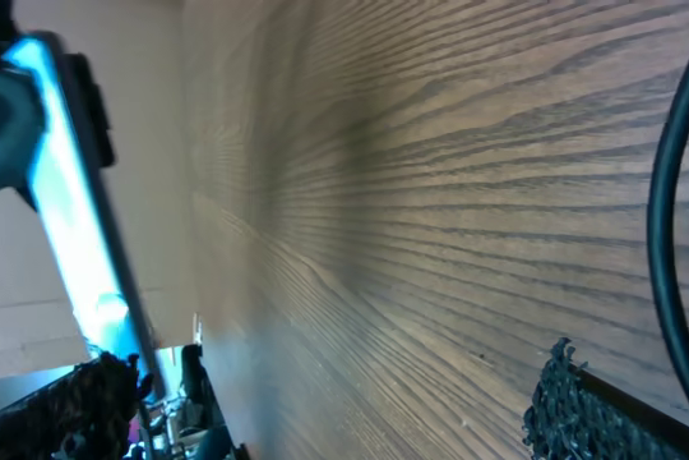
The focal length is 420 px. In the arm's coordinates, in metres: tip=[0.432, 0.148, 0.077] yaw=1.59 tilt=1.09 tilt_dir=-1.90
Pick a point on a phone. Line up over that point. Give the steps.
Phone: at (66, 187)
Where the gripper would land: (572, 318)
Offset right in the image ≈ -0.116 m
Offset up in the image ≈ 0.041 m
Image right, in the arm's axes = (cos(yaw), sin(yaw)) = (cos(1.59), sin(1.59)) = (-0.019, 1.000)
Image up, in the arm's axes = (-sin(yaw), cos(yaw)) = (-1.000, -0.019)
Move = offset right × image right + offset up × image up = -0.116 × (-0.019, 1.000) + 0.041 × (-1.000, -0.019) = (-0.039, -0.117) m
New position = tip + move = (0.432, 0.148) + (-0.039, -0.117) = (0.393, 0.031) m
Distance to move = √((-0.039)² + (-0.117)²) = 0.123 m
Lined up before the move (within 0.02 m)? 0.123 ≥ 0.02, so no
